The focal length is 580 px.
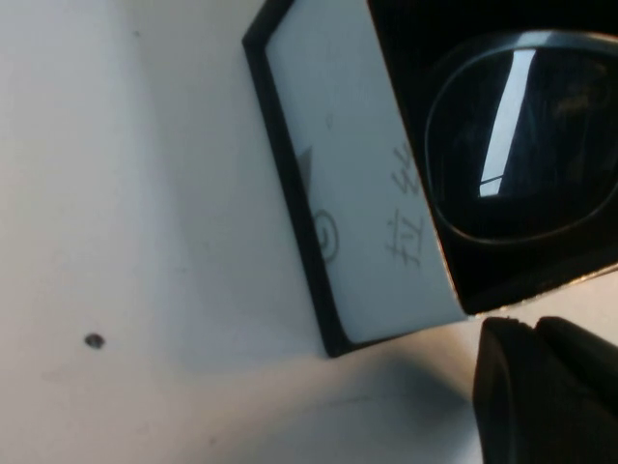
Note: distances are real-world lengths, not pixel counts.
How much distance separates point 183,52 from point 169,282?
4.9 centimetres

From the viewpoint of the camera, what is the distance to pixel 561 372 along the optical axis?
0.283ft

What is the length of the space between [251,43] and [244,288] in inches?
2.10

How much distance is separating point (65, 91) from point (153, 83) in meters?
0.02

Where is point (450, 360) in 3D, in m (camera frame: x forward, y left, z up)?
(0.127, -0.031, -0.026)

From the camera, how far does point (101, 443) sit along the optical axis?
0.10m

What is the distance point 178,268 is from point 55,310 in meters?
0.02

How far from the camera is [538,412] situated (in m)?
0.07

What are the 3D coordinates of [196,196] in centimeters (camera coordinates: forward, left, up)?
(11.3, 2.1, 0.8)

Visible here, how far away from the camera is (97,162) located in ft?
0.35

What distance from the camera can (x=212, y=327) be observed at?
0.353ft

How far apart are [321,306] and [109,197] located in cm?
4.5

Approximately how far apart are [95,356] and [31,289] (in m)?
0.01

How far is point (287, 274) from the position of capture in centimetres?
11.7

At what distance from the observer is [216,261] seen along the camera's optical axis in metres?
0.11

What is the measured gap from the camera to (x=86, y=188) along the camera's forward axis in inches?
4.13

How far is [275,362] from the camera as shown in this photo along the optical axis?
11.1cm

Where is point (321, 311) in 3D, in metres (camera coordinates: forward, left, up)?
(0.116, -0.003, -0.014)
